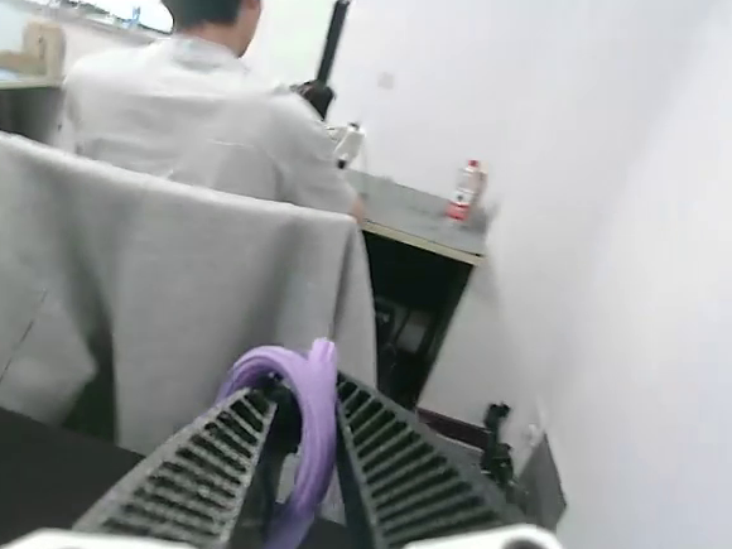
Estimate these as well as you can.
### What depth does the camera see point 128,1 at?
2.33m.

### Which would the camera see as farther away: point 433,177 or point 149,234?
Point 433,177.

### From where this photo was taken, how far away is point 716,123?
1.07m.

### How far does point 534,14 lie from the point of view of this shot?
1.89m.

